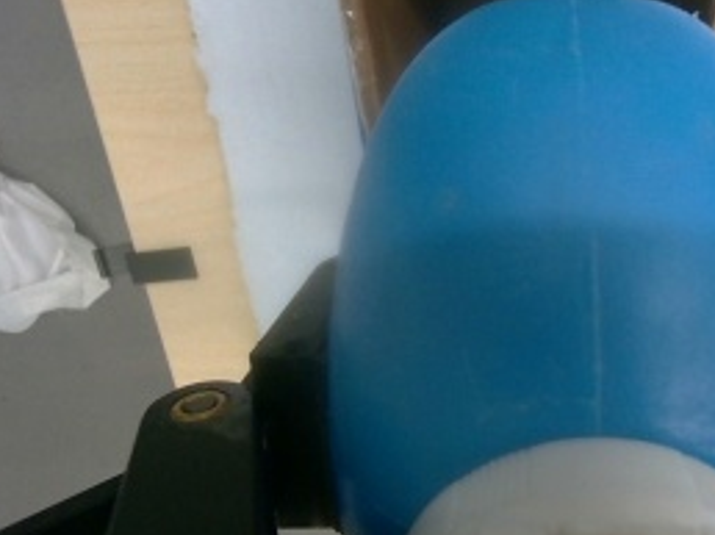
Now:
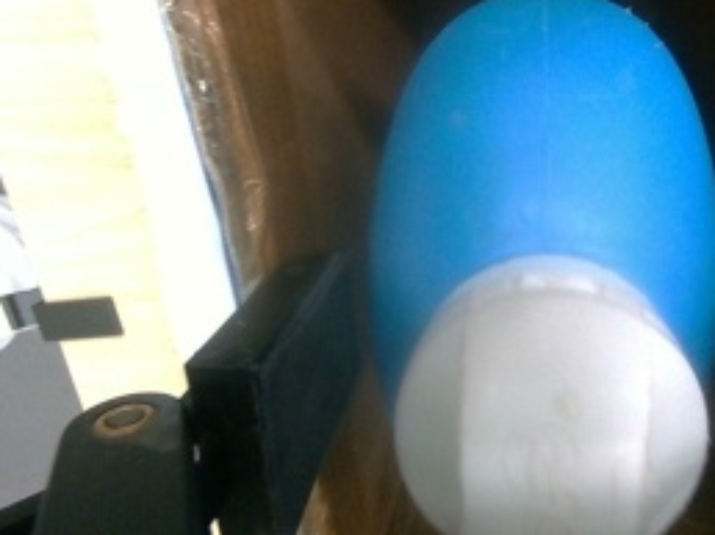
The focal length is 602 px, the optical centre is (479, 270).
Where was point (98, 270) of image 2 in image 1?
[179, 224]
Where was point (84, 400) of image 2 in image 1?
[164, 337]
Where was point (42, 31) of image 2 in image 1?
[147, 36]
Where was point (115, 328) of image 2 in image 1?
[191, 273]
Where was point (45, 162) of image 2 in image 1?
[142, 138]
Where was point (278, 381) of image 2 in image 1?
on the gripper
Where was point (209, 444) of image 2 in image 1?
on the gripper
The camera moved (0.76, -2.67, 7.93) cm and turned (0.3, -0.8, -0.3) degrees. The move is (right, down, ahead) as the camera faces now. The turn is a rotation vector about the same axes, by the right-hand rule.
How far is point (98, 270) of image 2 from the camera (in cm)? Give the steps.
Same point in image 1: (179, 224)
Lens distortion: small
With the camera's turn undone = (179, 224) rotated by (-0.3, 0.8, 0.3) degrees = (190, 226)
Disparity in x = 190 - 98 = 92 px
Pixels from centre = 190 - 479 = -289 px
Depth = (focal length × move right - pixels from centre × move ahead) / disparity = (602 × 0.76 - (-289) × 7.93) / 92 = (457.52 - (-2291.77)) / 92 = 2749.29 / 92 = 29.9 cm
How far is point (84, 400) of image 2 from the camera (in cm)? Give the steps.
Same point in image 1: (164, 337)
Lens distortion: small
With the camera's turn undone = (164, 337) rotated by (-0.3, 0.8, 0.3) degrees = (174, 338)
Disparity in x = 174 - 84 = 90 px
Pixels from centre = 174 - 479 = -305 px
Depth = (focal length × move right - pixels from centre × move ahead) / disparity = (602 × 0.76 - (-305) × 7.93) / 90 = (457.52 - (-2418.65)) / 90 = 2876.17 / 90 = 32.0 cm
